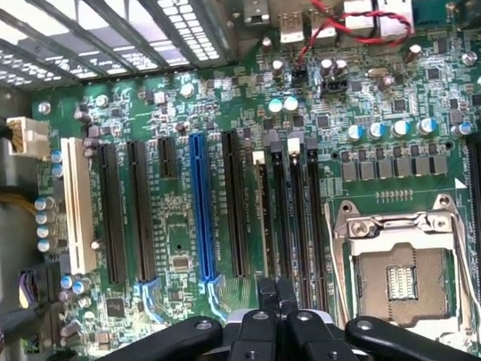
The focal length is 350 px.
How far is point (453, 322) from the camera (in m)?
0.201
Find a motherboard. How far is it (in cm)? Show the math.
Pixel: (320, 171)
Opposite edges: (38, 182), (471, 176)
Size in pixels = sqrt((471 - 38)^2 + (182 - 176)^2) = 433 px
Physical size ≈ 27.4 cm
Distance from the camera = focal length * physical size / size in pixels = 350 * 27.4 / 433 = 22.1 cm
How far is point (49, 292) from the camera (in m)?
0.222
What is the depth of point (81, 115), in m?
0.220
